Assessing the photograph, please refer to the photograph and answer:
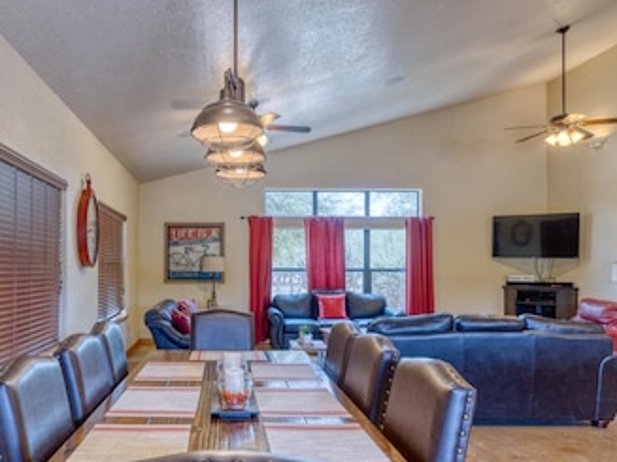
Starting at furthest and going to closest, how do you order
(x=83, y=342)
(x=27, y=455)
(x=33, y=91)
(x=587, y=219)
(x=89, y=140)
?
(x=587, y=219), (x=89, y=140), (x=33, y=91), (x=83, y=342), (x=27, y=455)

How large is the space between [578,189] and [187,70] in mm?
6293

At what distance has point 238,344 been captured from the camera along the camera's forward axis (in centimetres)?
346

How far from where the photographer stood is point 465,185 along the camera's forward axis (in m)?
8.74

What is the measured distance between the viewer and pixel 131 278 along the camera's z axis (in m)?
7.23

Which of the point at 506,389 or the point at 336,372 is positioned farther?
the point at 506,389

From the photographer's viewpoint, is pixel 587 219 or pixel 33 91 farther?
pixel 587 219

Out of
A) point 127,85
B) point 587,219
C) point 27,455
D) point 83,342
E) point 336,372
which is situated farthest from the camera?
point 587,219

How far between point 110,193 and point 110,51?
2663mm

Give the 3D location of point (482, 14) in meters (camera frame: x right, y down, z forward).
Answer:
(1.38, -1.78, 4.93)

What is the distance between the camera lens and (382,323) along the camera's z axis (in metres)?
4.38

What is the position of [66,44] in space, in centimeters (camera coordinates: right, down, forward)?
(-144, -111, 308)

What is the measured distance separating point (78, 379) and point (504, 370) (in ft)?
11.2

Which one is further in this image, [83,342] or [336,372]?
[336,372]

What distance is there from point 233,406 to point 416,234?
698 cm

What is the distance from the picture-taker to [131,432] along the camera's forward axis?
4.99 ft

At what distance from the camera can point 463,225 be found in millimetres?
8699

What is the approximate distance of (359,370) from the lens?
226 cm

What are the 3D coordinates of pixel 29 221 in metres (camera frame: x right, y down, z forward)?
(-1.84, -0.07, 3.29)

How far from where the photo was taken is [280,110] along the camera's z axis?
6.20 meters

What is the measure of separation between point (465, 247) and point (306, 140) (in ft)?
9.53

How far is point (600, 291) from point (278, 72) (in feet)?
17.8

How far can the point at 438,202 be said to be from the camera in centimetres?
867
